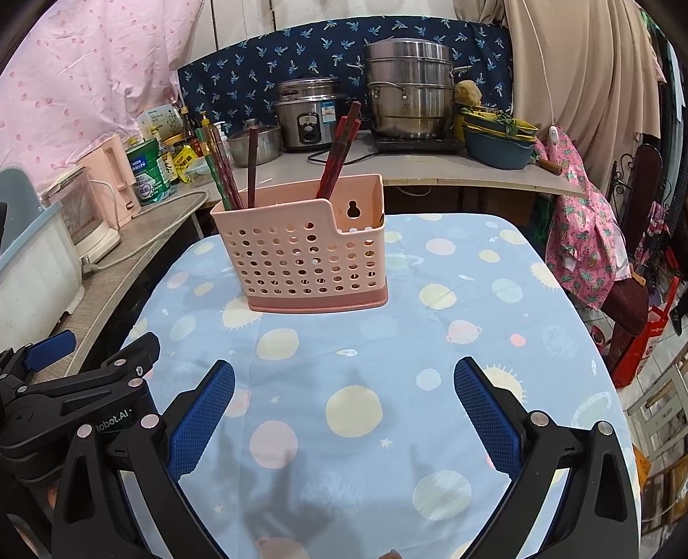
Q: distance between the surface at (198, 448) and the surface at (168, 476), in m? 0.029 m.
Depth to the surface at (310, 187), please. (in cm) 30.2 cm.
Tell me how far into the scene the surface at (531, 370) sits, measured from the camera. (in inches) 9.0 in.
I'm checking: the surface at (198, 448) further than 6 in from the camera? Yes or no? No.
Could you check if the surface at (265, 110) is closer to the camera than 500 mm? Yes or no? No.
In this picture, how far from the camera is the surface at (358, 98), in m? 0.955 m.
